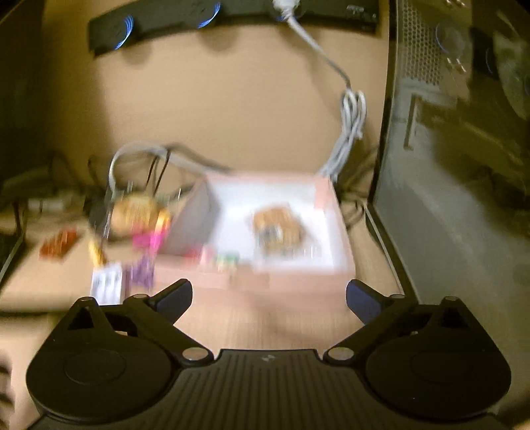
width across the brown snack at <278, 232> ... 6.0 cm
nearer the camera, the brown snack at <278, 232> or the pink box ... The brown snack
